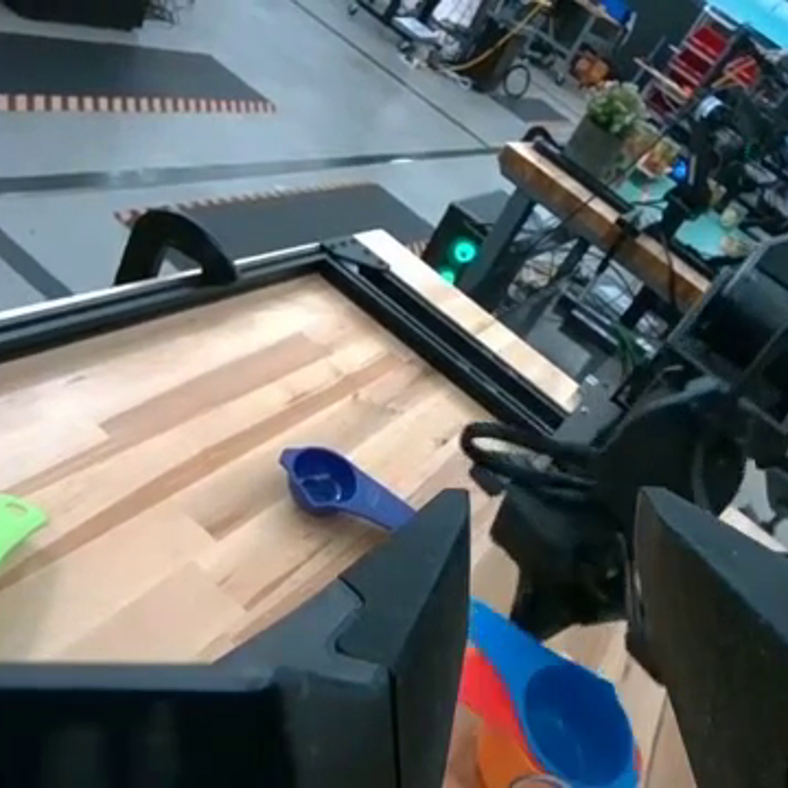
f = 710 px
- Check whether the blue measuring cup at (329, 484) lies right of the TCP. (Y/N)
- N
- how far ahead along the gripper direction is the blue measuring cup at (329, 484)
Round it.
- 37 centimeters
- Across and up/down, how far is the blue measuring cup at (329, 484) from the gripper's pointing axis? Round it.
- left: 13 centimeters, down: 18 centimeters
